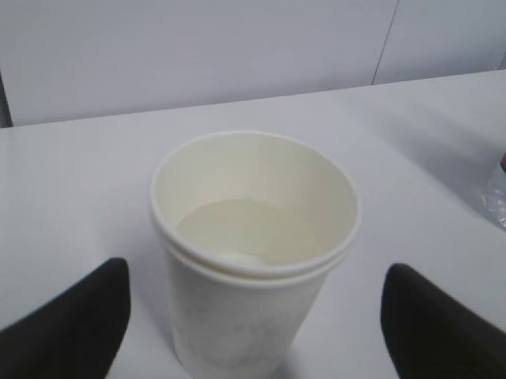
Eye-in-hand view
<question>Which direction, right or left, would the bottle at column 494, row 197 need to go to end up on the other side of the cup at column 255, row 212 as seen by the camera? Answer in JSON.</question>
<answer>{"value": "left"}</answer>
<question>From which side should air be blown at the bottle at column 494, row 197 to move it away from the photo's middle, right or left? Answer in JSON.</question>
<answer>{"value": "left"}</answer>
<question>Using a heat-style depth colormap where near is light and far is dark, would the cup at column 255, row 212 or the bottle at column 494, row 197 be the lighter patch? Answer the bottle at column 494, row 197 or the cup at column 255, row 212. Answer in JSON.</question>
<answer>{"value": "the cup"}</answer>
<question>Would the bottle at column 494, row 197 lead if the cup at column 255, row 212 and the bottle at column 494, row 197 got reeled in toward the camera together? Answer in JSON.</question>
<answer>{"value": "no"}</answer>
